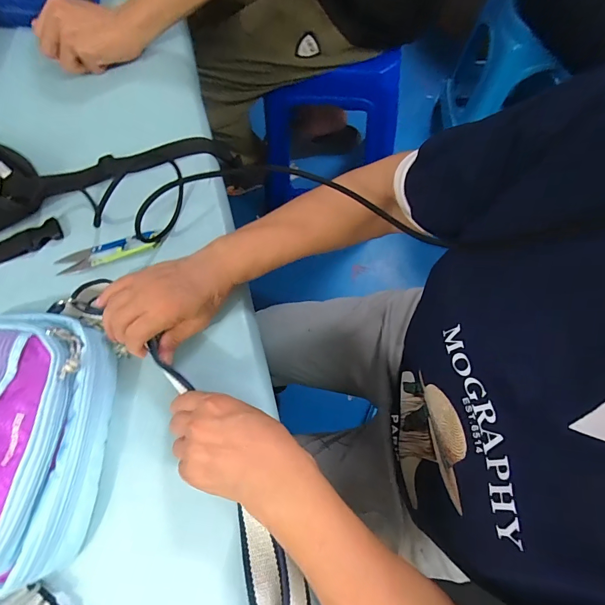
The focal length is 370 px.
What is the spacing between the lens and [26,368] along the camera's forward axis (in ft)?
1.052

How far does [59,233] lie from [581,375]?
1.642 ft

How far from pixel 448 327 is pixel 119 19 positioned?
20.12 inches

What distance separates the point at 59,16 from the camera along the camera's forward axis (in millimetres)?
435

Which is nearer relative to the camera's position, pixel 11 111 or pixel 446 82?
pixel 11 111

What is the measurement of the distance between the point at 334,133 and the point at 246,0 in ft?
1.278

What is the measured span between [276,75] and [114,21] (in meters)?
0.367

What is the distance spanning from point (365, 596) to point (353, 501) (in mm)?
220

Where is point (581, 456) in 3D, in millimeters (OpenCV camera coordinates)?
(144, 80, 194)

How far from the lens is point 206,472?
0.877ft

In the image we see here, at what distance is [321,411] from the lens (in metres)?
0.684

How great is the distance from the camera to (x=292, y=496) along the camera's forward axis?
9.97 inches

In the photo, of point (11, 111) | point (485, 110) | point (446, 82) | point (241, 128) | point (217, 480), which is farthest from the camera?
point (446, 82)

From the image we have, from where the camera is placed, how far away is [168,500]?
335 mm

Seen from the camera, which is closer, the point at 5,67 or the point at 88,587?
the point at 88,587

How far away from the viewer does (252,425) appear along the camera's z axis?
0.911 feet

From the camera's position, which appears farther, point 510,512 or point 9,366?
point 9,366

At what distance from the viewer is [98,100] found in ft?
1.633

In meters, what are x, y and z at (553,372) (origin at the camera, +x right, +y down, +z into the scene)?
(0.143, 0.040, 0.213)

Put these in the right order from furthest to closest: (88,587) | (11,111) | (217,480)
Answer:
(11,111) > (88,587) > (217,480)

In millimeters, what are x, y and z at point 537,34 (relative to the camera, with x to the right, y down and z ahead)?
(579, -662, 926)

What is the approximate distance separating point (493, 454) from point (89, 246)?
1.444 feet

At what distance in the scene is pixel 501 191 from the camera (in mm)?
254
